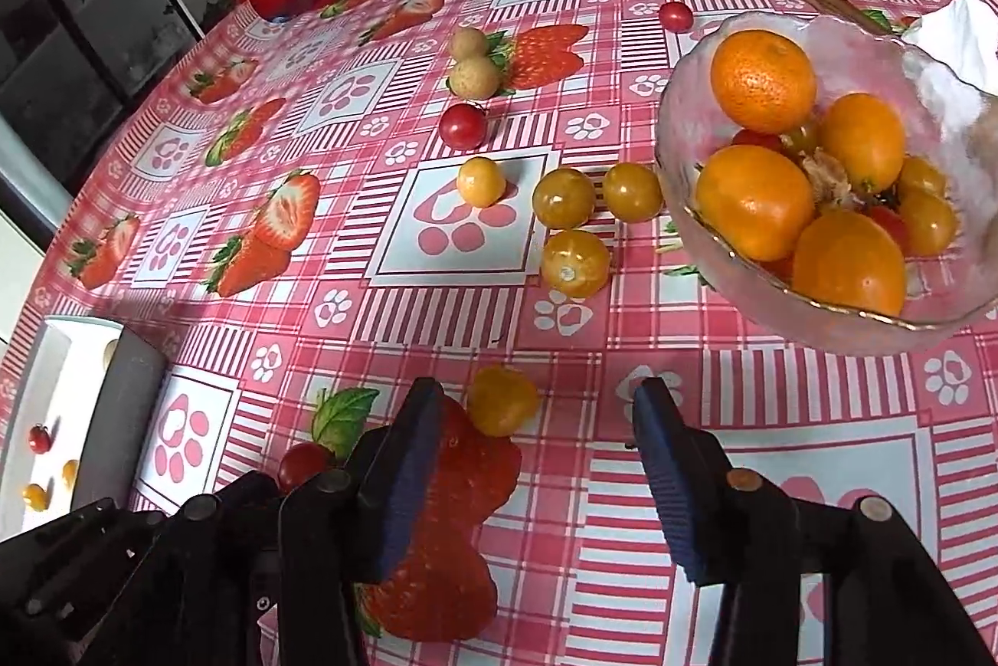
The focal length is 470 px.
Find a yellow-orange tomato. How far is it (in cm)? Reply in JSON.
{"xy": [503, 401], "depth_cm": 12.5}
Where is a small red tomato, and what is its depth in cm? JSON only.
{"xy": [675, 15], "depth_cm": 22.5}
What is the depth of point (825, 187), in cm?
12.1
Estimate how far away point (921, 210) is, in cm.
11.1
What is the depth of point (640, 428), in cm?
10.7
